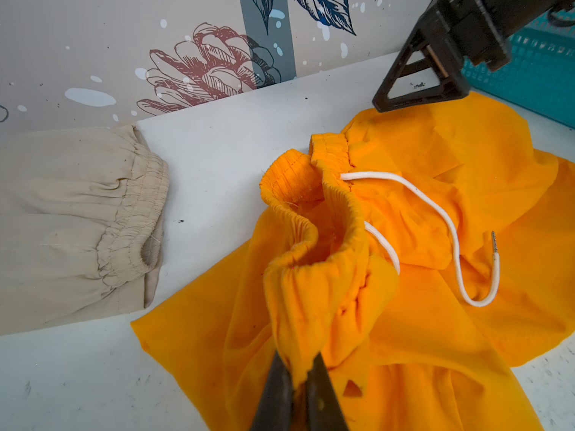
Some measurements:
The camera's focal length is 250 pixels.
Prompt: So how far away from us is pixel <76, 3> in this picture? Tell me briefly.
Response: 356 mm.

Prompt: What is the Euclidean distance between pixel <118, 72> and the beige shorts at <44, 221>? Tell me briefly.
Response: 289 mm or so.

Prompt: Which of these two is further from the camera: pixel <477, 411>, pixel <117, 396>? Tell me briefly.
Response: That would be pixel <117, 396>.

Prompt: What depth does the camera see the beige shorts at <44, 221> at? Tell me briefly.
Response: Roughly 250 mm from the viewpoint.

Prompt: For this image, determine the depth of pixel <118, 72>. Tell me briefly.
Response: I'd estimate 423 mm.

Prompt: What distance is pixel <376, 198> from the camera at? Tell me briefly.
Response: I'd estimate 233 mm.

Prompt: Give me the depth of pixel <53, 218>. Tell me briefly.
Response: Its depth is about 254 mm.

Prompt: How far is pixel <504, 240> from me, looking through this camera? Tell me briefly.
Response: Roughly 235 mm from the viewpoint.

